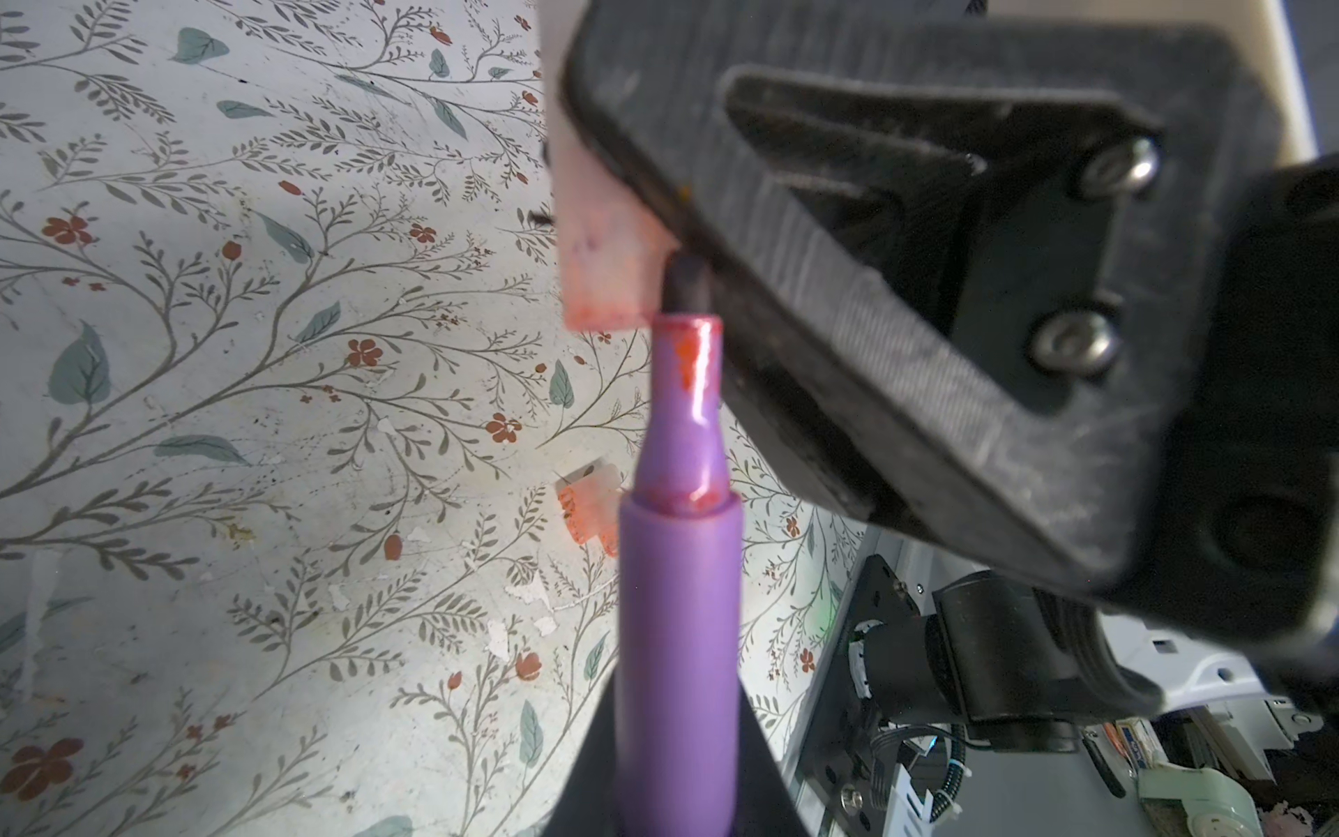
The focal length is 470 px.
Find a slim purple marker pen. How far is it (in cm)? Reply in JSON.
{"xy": [690, 786], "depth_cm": 5.3}
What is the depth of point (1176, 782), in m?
0.54
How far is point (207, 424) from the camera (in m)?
0.19
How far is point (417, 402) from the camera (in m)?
0.24
